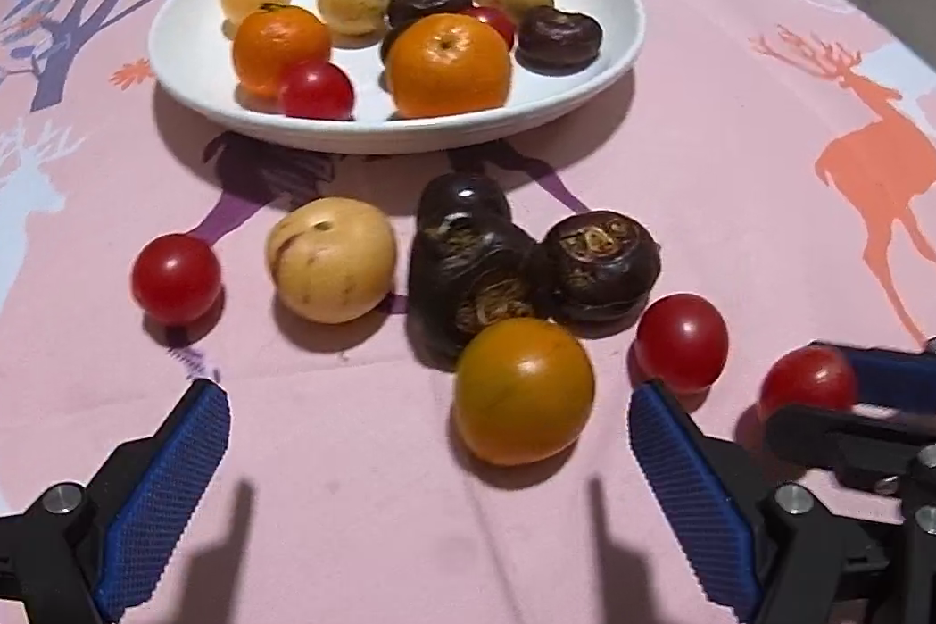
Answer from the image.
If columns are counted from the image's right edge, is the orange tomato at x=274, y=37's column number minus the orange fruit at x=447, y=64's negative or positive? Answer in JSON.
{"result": "positive"}
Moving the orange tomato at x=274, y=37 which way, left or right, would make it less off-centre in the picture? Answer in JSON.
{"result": "right"}
